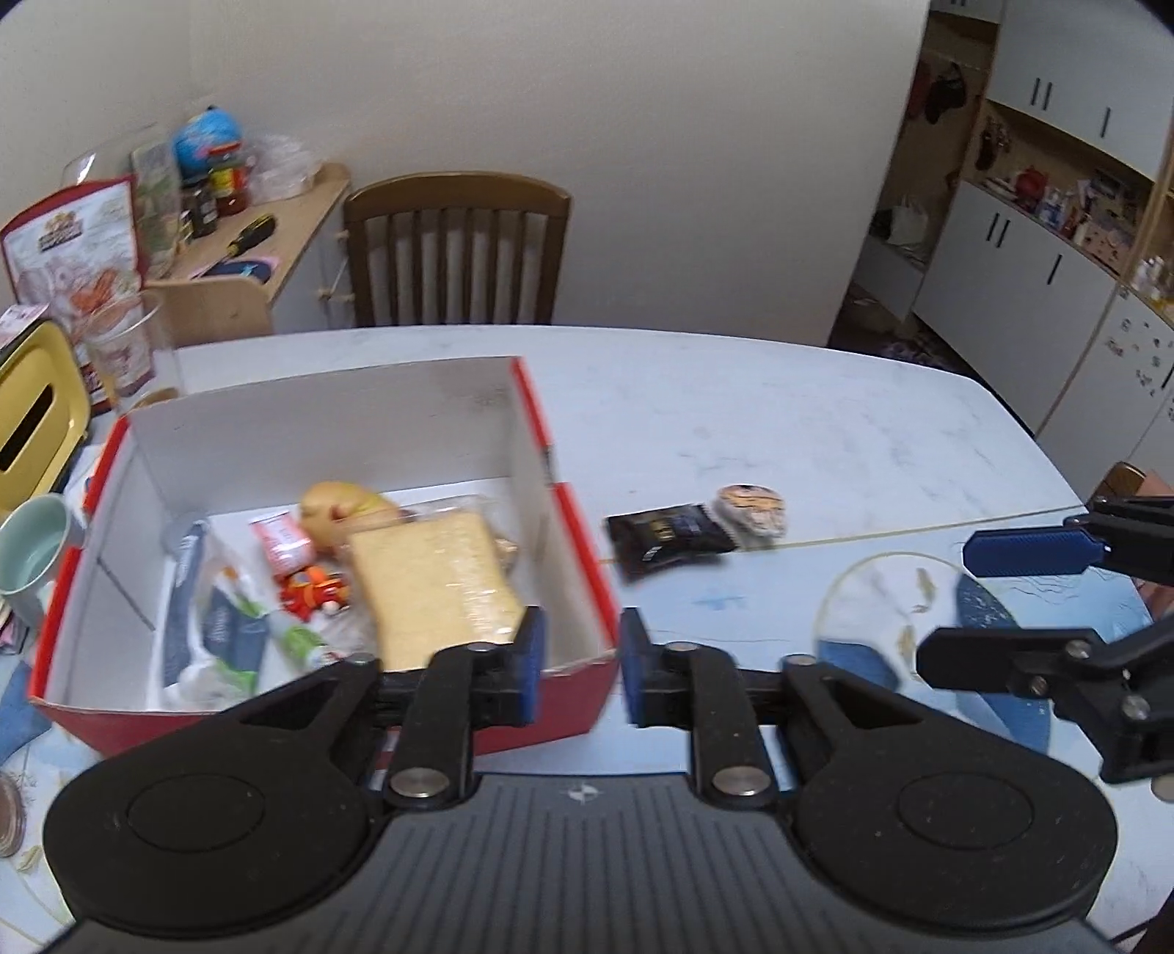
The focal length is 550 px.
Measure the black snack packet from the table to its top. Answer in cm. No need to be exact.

3 centimeters

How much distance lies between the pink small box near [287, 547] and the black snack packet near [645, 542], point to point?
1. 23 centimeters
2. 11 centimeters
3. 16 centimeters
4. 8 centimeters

1

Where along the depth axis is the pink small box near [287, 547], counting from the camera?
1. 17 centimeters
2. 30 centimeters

2

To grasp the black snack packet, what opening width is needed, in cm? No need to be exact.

4 centimeters

